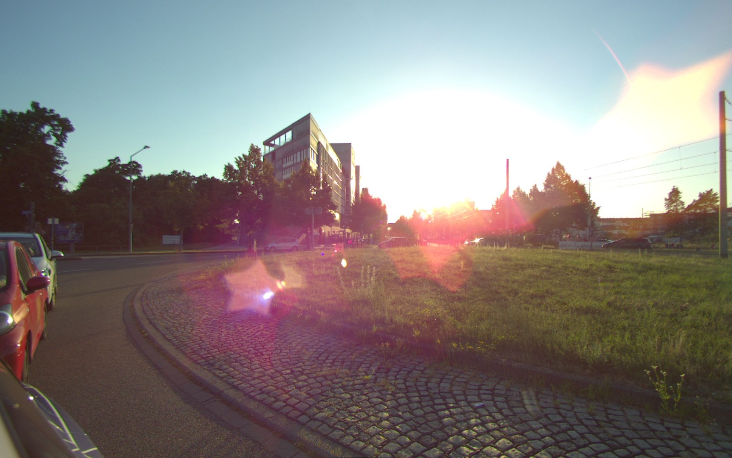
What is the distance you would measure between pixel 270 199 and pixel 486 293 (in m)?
41.2

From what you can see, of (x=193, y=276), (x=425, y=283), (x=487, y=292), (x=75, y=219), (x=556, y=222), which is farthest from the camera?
(x=556, y=222)

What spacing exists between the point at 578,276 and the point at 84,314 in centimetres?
1125

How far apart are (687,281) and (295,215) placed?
48.6 meters

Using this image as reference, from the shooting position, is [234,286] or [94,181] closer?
[234,286]

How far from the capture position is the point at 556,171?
68823 mm

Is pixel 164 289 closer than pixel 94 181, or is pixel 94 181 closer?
pixel 164 289

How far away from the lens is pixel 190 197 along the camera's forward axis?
42489 mm

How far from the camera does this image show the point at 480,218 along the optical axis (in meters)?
79.4

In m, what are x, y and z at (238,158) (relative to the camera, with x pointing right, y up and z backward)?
(-15.76, 8.67, -49.01)

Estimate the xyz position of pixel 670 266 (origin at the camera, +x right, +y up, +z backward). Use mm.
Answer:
(9292, -1128, -11408)

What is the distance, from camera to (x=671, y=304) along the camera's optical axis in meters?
6.06

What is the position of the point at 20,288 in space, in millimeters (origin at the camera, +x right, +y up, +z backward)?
(-3610, -630, -4044)

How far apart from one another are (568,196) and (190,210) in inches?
2351

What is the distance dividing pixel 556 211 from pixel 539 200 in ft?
14.4

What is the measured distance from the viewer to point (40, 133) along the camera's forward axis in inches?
1610

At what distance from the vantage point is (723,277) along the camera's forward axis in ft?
29.4

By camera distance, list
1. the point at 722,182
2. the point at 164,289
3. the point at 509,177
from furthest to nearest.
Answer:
the point at 509,177 > the point at 722,182 > the point at 164,289

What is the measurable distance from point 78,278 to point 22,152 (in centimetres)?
3316

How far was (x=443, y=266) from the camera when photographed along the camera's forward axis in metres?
12.8

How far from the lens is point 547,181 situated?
2745 inches

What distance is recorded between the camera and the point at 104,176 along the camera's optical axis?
61515 mm

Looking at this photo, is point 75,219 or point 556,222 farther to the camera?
point 556,222
